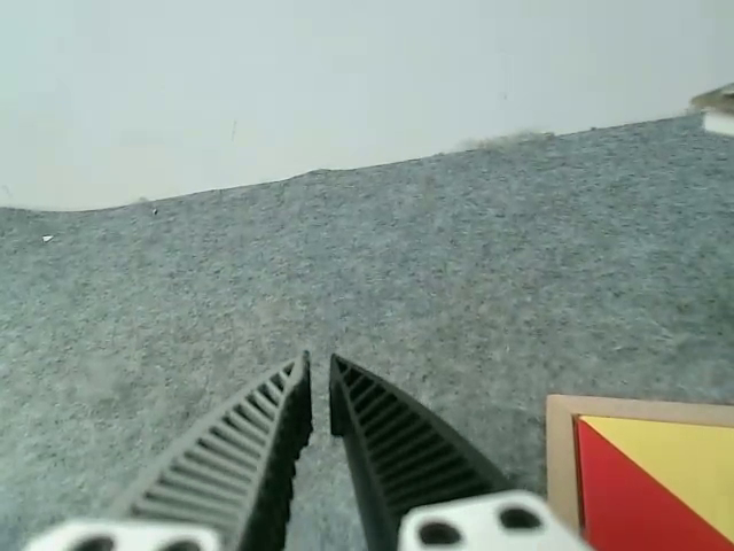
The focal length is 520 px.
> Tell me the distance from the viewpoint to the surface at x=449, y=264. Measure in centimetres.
Around 29 centimetres.
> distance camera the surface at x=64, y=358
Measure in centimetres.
About 30 centimetres.
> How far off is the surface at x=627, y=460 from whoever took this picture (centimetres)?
About 18 centimetres.
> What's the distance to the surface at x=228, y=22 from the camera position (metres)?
The depth is 0.36 metres.
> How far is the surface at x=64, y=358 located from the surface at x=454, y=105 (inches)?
Just about 12 inches.
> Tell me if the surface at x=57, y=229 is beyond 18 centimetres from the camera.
yes
